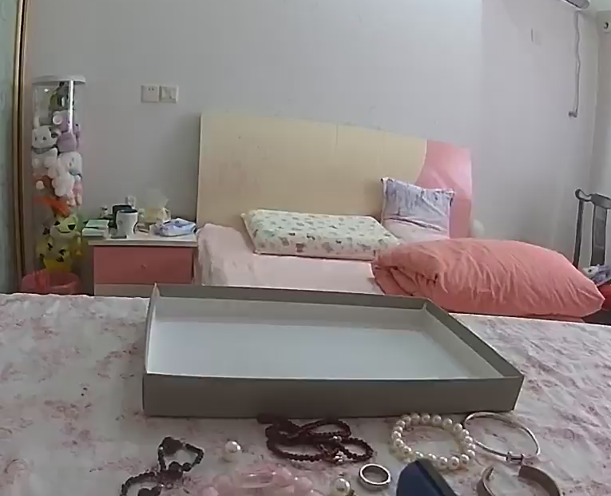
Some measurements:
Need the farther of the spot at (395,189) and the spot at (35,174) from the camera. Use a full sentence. Given the spot at (395,189) and the spot at (35,174), the farther one from the lens is the spot at (395,189).
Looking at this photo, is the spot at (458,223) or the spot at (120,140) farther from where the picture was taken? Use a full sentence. Comparing how far the spot at (458,223) and the spot at (120,140) are from the camera, the farther is the spot at (458,223).
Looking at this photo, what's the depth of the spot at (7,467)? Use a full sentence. Measured from the camera, the spot at (7,467) is 0.23 m away.
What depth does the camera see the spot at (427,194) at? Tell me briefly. The spot at (427,194) sits 2.50 m from the camera.
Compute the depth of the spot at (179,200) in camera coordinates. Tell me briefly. The camera depth at the spot at (179,200) is 2.35 m.
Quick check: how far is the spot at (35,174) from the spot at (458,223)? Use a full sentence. The distance of the spot at (35,174) from the spot at (458,223) is about 2.15 m.
